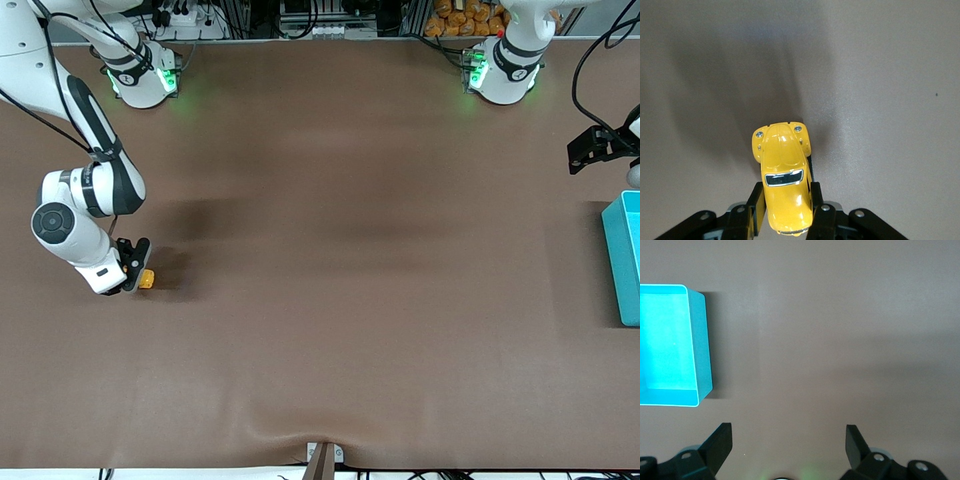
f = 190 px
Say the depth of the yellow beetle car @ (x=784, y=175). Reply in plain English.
I'd estimate 135 millimeters.
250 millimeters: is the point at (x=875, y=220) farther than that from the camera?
No.
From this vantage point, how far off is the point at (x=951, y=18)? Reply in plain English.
150 millimeters.
